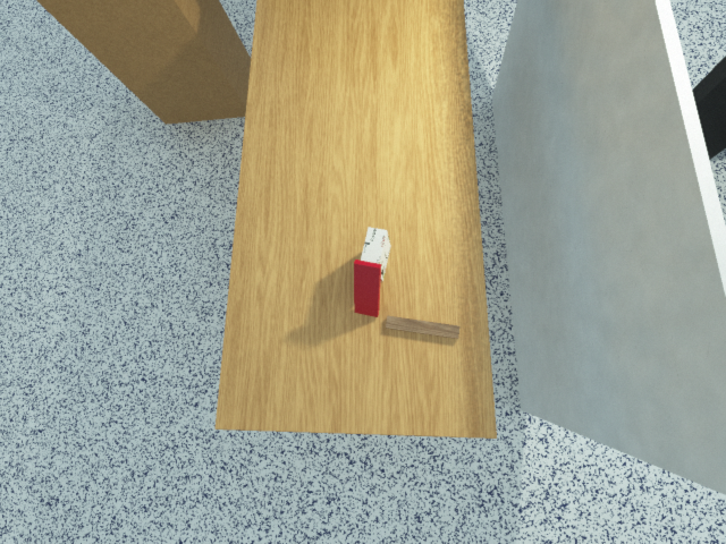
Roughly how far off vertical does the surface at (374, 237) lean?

Roughly 90 degrees

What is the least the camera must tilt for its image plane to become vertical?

Roughly 73 degrees

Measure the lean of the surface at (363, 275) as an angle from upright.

Roughly 35 degrees

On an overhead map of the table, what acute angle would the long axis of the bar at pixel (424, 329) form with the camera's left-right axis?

Roughly 9 degrees

